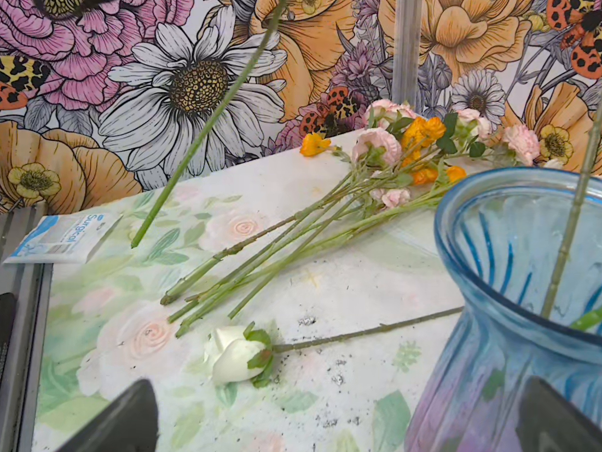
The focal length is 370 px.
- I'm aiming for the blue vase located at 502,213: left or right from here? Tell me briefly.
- Looks like right.
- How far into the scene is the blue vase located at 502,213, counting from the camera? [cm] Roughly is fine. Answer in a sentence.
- It's roughly 18 cm from the lens.
